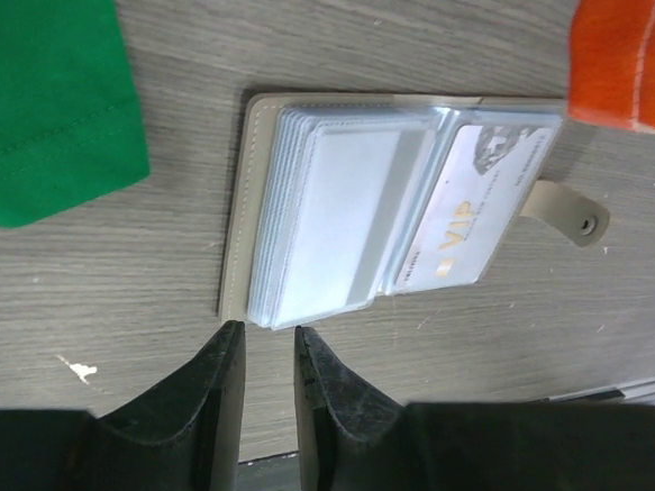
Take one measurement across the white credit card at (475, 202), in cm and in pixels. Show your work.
Real size ~ 8.8 cm
Opposite edges: (438, 287), (510, 125)
Apparent size = sqrt((510 - 438)**2 + (287 - 125)**2) = 177 px
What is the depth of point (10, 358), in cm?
18.6
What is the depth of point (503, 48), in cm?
18.7
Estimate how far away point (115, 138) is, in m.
0.135
